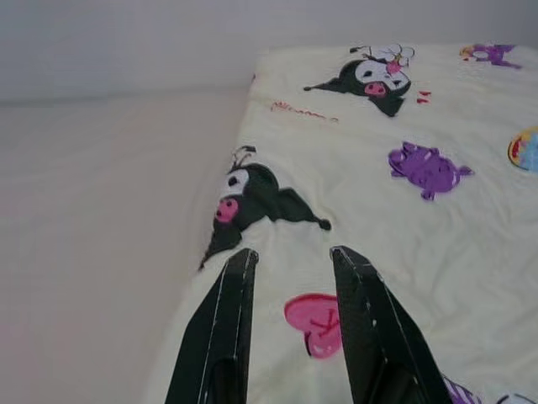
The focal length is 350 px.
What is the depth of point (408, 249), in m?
0.409
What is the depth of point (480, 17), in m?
0.787
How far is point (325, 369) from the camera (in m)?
0.307
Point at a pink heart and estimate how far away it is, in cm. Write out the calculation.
Position in the image: (311, 313)
Edge pixels: (309, 293), (317, 358)
Apparent size = √((317 - 309)² + (358 - 293)²) = 65 px
Actual size ≈ 6.7 cm
Distance from the camera = focal length × actual size / apparent size = 350 × 6.7 / 65 = 36.1 cm
